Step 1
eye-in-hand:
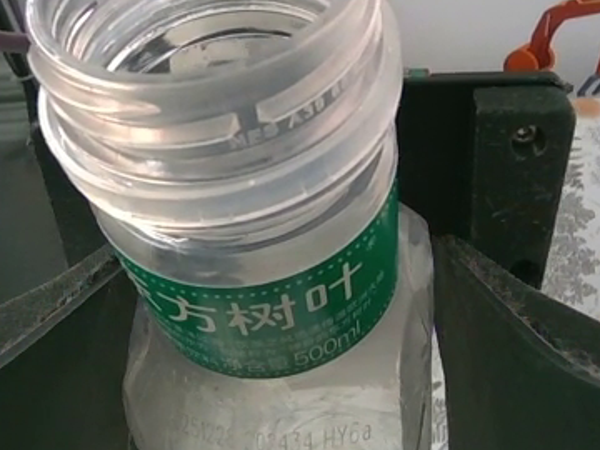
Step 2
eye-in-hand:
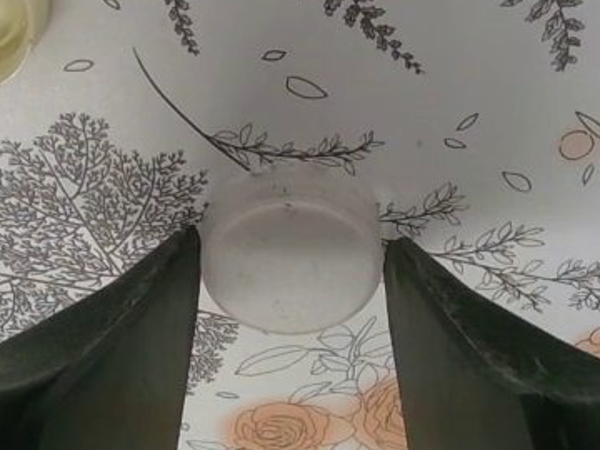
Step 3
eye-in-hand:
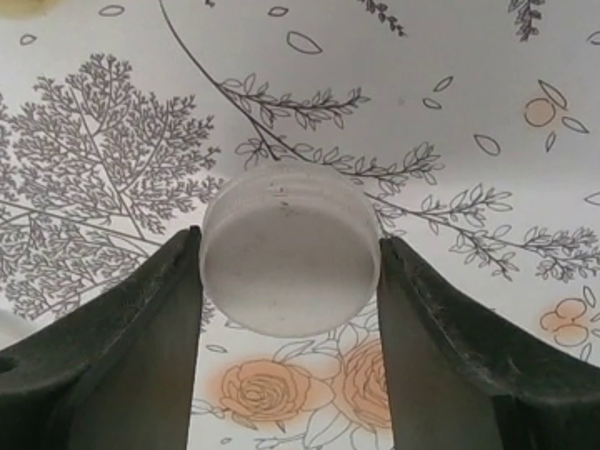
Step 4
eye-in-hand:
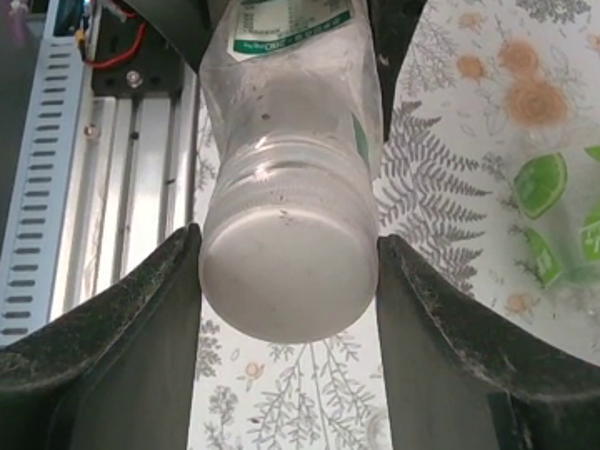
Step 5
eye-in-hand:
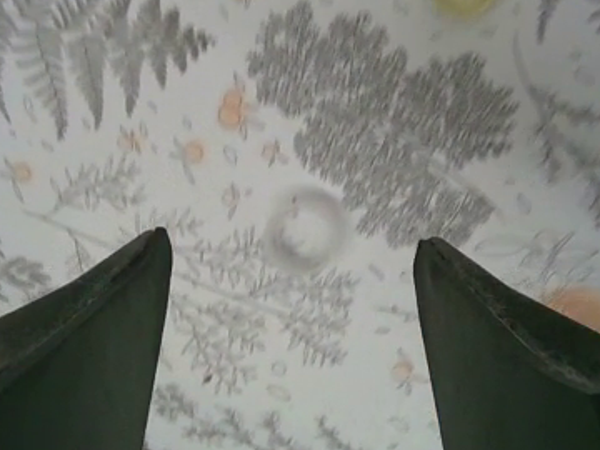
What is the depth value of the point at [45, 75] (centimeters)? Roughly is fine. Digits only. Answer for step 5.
31
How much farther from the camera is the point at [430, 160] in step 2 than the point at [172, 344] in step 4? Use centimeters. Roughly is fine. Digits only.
3
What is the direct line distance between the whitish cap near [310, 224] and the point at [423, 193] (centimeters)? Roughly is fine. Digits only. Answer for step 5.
5
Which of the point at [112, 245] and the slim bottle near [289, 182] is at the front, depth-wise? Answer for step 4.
slim bottle near [289, 182]
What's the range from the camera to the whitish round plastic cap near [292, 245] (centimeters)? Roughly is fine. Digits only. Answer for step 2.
14
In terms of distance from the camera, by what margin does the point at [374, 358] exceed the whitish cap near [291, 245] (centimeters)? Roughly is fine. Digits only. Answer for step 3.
6
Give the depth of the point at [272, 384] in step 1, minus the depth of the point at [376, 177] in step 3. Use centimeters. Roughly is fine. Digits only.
-4
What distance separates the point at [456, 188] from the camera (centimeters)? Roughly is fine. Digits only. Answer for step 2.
14
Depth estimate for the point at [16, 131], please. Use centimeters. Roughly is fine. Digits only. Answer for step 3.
16
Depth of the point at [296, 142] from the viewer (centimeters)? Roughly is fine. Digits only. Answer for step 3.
16
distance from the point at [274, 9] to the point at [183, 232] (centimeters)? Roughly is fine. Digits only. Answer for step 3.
5
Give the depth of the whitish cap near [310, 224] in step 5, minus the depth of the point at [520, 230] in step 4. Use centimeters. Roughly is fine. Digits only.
-15
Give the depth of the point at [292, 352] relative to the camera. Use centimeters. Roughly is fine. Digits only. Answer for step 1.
11
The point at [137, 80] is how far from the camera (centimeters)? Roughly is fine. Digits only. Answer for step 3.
15
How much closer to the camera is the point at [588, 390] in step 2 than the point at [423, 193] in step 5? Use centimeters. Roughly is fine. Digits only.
22
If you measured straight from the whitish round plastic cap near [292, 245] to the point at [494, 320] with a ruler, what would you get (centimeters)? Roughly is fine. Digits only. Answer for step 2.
5
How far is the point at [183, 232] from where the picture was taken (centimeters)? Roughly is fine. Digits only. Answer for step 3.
14
